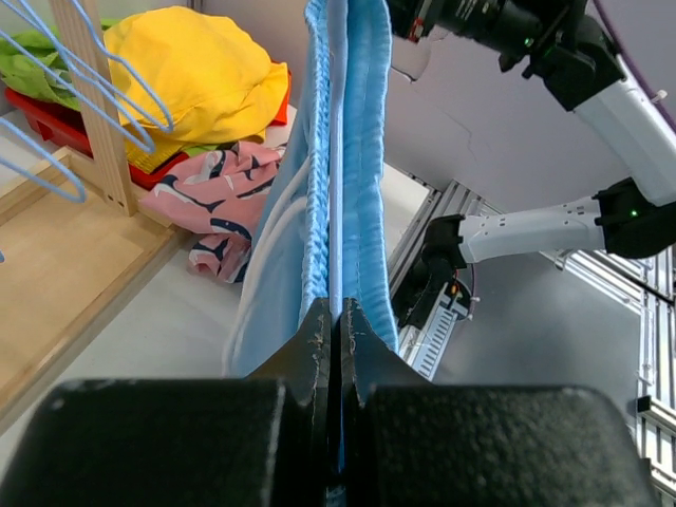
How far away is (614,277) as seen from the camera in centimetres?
92.9

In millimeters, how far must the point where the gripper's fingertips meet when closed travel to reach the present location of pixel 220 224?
475

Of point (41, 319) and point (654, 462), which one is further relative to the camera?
point (654, 462)

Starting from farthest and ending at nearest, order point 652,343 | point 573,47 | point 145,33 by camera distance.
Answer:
point 652,343, point 145,33, point 573,47

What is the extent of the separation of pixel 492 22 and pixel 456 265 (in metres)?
0.36

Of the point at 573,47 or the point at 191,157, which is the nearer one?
the point at 573,47

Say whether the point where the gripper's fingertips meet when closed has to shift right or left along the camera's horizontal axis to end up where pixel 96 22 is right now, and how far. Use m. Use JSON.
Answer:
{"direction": "left", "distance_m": 0.248}

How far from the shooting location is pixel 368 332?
0.356ft

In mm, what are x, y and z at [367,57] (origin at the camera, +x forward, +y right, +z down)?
(193, 12, -91)

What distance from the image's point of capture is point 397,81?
34.24 inches

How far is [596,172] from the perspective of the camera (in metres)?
0.80

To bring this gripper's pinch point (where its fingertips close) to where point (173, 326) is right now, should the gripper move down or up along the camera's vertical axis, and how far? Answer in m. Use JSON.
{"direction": "down", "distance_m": 0.087}

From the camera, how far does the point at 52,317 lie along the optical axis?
1.778 feet

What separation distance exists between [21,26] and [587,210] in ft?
3.01

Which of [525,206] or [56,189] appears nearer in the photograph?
[56,189]

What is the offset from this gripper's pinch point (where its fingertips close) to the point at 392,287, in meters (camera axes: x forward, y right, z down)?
(0.588, 0.093, 0.044)

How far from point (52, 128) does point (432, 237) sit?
2.081 feet

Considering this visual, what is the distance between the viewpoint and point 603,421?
1.28 inches

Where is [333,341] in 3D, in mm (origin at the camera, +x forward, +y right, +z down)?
(108, -2, 23)

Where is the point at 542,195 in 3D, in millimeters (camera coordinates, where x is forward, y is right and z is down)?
(883, 433, -123)

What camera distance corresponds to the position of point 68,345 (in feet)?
1.68

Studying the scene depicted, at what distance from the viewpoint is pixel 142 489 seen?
0.03 meters

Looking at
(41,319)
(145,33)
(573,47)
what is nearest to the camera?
(573,47)

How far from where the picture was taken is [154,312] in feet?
1.94

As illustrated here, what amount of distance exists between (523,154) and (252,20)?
26.17 inches

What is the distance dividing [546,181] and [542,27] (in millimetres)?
532

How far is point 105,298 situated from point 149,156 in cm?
23.2
